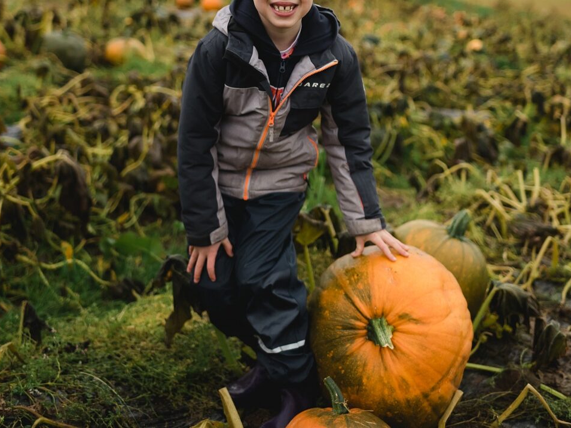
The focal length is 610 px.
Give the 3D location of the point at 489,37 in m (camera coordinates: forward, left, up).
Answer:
(8.16, -2.76, 2.38)

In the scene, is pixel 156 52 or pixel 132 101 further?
pixel 156 52

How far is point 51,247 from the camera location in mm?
3220

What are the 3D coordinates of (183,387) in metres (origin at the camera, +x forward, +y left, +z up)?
(2.26, 0.38, -0.65)

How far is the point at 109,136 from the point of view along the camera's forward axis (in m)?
4.06

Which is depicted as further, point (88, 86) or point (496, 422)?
point (88, 86)

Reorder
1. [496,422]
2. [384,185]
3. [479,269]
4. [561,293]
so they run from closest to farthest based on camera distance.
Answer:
[496,422]
[479,269]
[561,293]
[384,185]

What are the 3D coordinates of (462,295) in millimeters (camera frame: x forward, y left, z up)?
(2081, -609, -281)

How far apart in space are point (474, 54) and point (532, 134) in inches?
127

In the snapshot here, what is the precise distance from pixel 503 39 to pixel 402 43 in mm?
1260

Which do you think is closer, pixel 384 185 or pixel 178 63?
pixel 384 185

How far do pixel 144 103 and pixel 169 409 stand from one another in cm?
269

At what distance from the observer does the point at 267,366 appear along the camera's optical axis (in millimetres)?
2090

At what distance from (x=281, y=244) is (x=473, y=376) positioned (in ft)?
3.04

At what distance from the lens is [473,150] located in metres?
4.49

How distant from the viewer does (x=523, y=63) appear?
7.49 metres

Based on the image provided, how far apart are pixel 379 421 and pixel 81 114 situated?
336 centimetres

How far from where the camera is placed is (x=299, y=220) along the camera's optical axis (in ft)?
8.02

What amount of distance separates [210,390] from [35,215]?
1.34 meters

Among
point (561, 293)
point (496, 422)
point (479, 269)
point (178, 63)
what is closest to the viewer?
point (496, 422)

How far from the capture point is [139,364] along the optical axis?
91.5 inches

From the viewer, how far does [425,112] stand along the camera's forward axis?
5.23 m

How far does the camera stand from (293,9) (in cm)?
193
